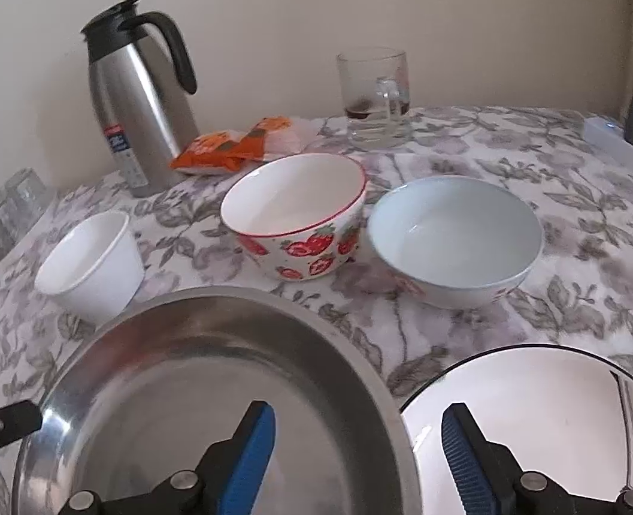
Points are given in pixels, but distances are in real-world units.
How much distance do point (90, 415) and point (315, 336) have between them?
16.3 centimetres

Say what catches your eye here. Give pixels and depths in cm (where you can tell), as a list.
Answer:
- white plate [558,429]: 15.6 cm
- steel plate [157,369]: 20.9 cm
- strawberry bowl [297,225]
- small white bowl [91,264]

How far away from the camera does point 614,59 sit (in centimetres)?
39.8

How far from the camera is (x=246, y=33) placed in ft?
1.560

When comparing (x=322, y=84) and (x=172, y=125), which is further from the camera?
(x=322, y=84)

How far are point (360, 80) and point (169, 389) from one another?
351 millimetres

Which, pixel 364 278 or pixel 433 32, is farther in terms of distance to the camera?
pixel 433 32

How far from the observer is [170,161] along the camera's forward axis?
45.5cm

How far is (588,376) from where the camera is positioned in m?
0.155

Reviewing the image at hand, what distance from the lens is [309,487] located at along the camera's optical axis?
5.60 inches

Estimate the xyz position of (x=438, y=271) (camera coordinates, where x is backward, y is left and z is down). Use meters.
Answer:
(-0.240, -0.082, 0.008)

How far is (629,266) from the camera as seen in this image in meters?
0.221

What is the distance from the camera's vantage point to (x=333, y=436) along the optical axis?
0.510 ft

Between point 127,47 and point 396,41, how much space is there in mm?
366

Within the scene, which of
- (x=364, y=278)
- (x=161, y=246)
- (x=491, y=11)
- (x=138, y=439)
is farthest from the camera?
(x=491, y=11)

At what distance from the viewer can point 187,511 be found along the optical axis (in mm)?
60

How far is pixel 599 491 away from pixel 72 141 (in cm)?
86.2

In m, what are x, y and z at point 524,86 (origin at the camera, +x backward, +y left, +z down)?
(-0.474, -0.316, -0.287)
